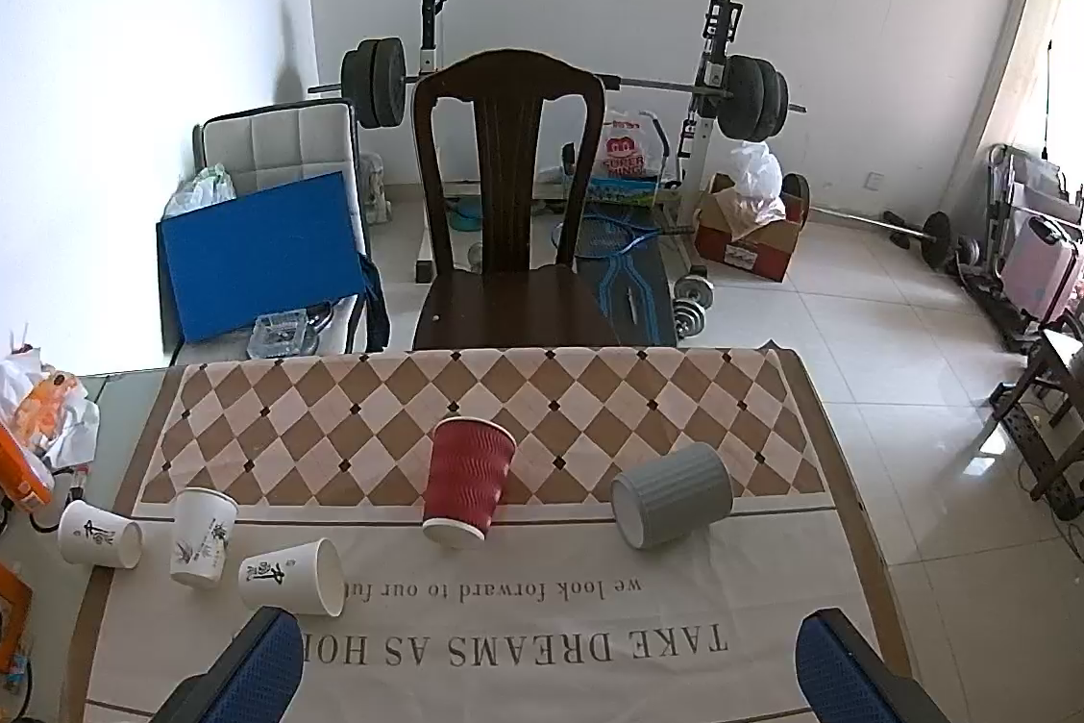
If the robot pushed the white paper cup at (204, 511) sideways toward the grey ribbed cup at (674, 494), would it push to the left or right, as seen by the camera?
Answer: right
In image pixels, stepping by dx = x of the red ribbed cup at (470, 451) minus x of the small white cup at (91, 537) moves you which way, left or right?
Answer: right
If you scanned the image starting at its left edge, which would you reach last, the grey ribbed cup at (674, 494) or the small white cup at (91, 537)?
Answer: the grey ribbed cup
After mirroring the image left-to-right, is the white paper cup at (204, 511) on the left or right side?
Answer: right
